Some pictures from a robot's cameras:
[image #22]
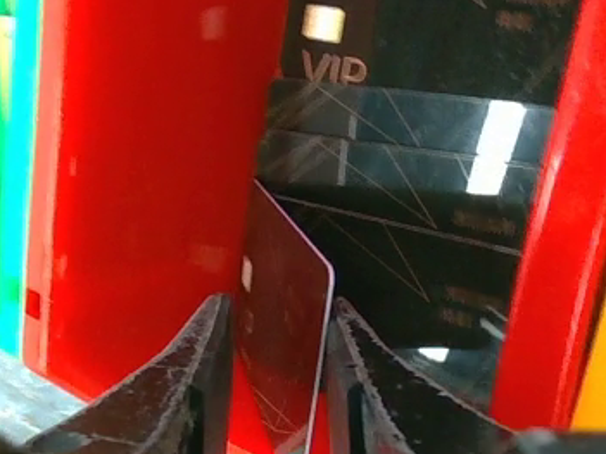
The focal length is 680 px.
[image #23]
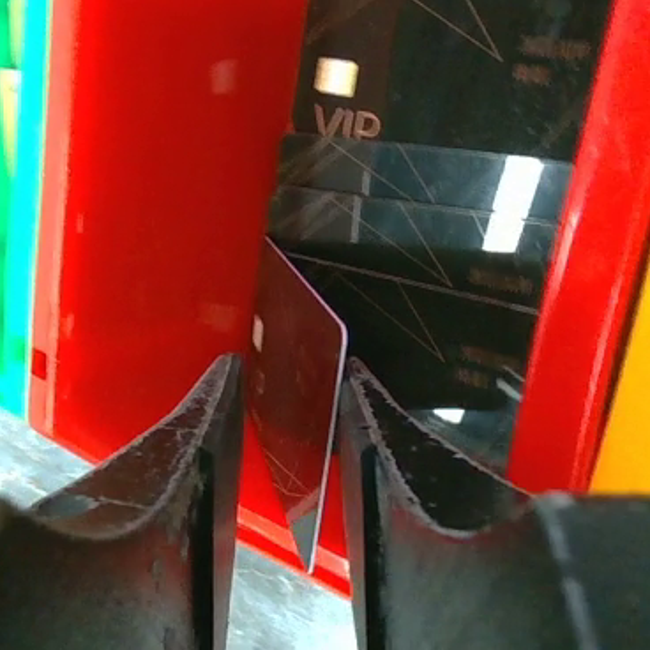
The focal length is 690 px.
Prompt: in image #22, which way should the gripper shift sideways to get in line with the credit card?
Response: right

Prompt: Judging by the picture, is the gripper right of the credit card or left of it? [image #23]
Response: left

